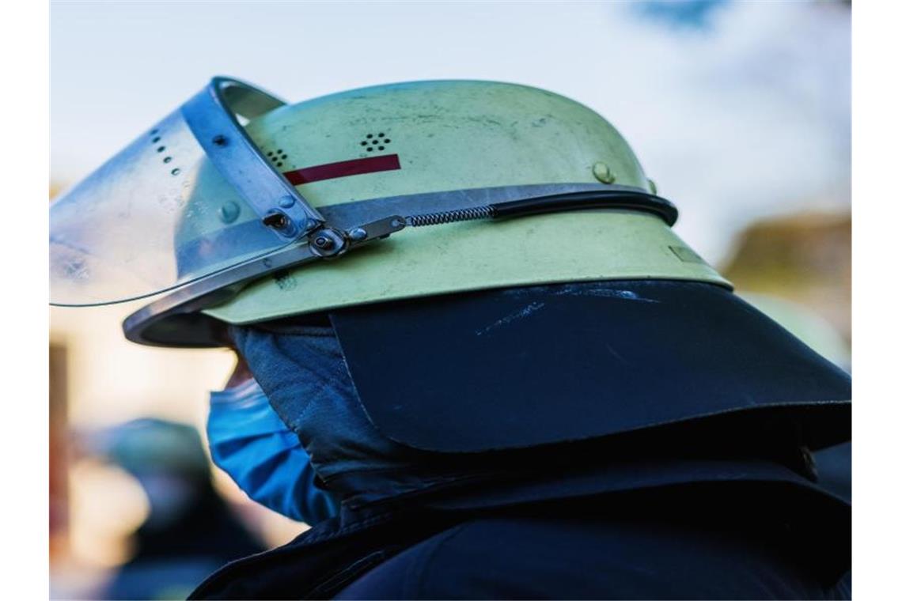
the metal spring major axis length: 47 millimeters
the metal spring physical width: 6 millimeters
